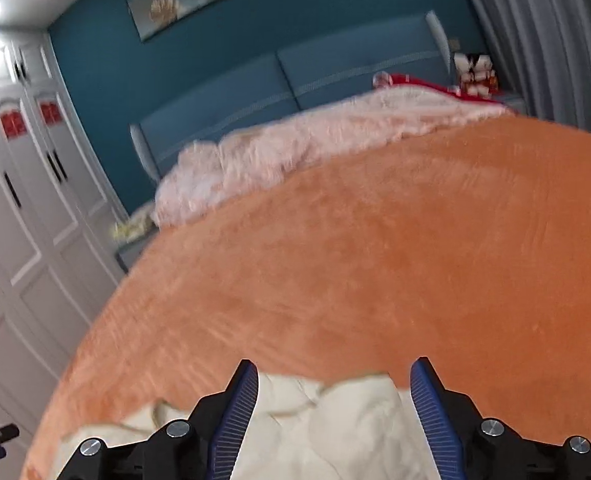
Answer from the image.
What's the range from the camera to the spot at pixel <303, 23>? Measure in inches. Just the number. 63.7
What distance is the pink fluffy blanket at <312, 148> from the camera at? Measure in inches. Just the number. 53.1
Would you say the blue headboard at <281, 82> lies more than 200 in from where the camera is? no
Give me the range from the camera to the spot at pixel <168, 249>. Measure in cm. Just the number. 116.5
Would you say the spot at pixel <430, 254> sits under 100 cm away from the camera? yes
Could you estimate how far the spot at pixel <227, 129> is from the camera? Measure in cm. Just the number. 174.3
